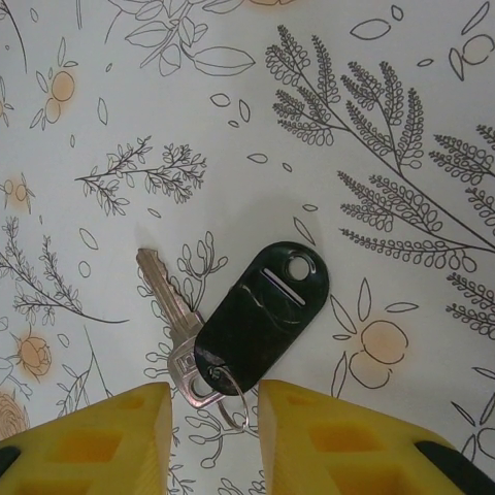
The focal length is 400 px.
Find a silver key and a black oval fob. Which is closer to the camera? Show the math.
Silver key: at (169, 328), depth ≈ 12.9 cm
Black oval fob: at (261, 307), depth ≈ 10.8 cm
Compare the depths: 10.8 < 12.9
Answer: black oval fob
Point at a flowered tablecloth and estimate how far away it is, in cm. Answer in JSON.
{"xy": [393, 124], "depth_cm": 9.3}
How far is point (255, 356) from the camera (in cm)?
10.9
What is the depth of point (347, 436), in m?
0.07
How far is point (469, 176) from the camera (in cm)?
8.6
